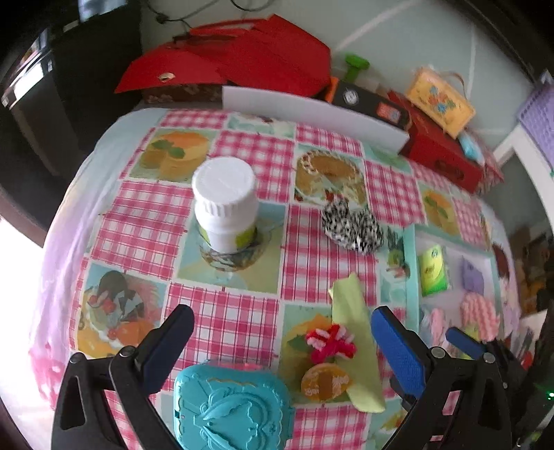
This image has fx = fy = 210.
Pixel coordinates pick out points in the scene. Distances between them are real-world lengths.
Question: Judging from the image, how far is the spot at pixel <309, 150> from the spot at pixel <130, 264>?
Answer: Around 11.7 in.

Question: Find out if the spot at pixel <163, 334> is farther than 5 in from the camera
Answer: No.

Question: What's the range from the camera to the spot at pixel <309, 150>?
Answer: Around 12.2 in.

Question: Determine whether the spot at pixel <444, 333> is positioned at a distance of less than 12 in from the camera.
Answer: Yes.

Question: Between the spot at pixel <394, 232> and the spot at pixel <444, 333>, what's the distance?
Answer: Around 6.3 in.

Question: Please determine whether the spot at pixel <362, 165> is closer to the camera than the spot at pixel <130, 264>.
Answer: No.

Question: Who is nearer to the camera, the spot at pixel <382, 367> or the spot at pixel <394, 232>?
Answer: The spot at pixel <382, 367>.

